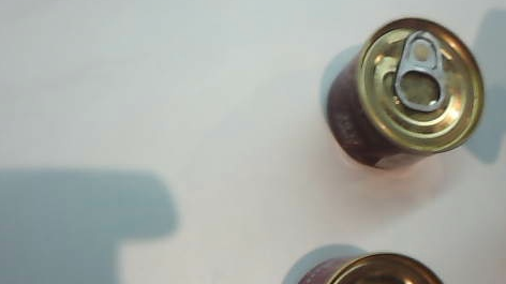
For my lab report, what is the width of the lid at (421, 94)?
5.3 cm
